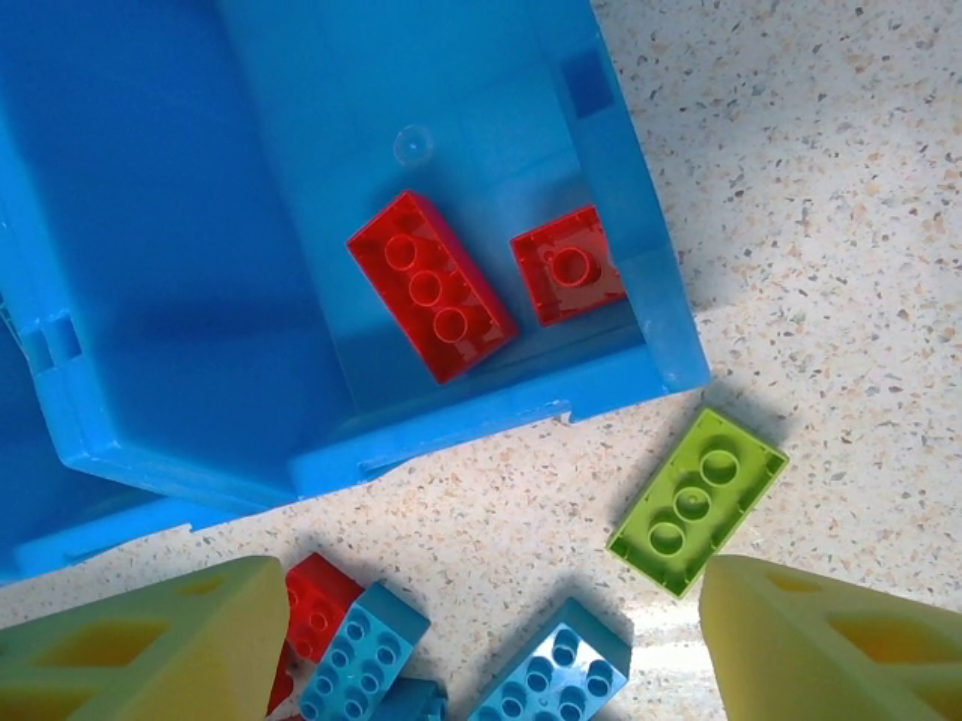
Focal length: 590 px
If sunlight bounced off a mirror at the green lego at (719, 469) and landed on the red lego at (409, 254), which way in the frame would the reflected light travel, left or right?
Left.
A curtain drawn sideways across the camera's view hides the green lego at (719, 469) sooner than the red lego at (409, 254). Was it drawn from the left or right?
Right.
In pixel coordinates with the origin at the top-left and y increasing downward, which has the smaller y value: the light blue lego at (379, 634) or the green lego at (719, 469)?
The green lego.
